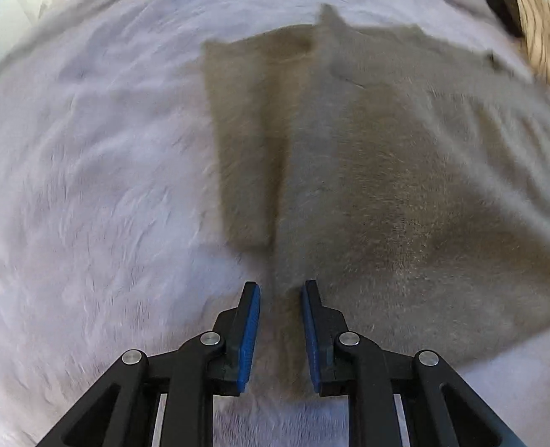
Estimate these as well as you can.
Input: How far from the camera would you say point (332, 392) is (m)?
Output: about 0.066 meters
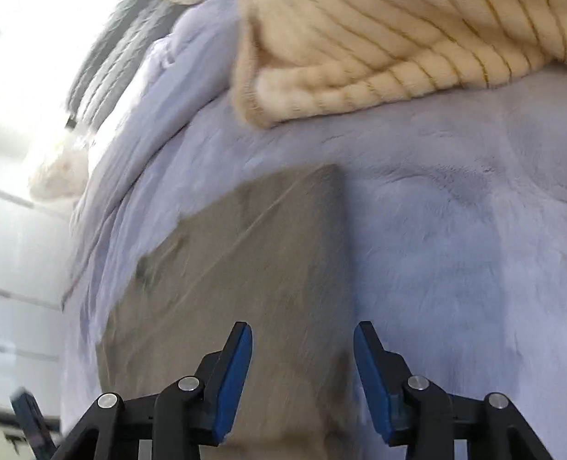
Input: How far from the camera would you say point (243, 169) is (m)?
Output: about 0.242 meters
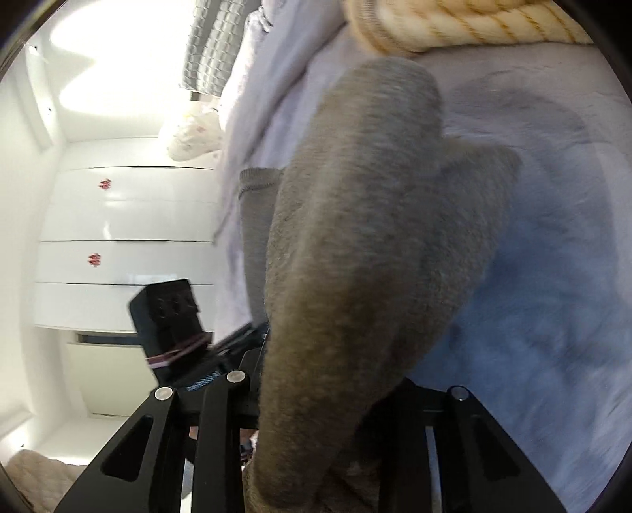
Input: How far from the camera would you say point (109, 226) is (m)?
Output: about 1.542 meters
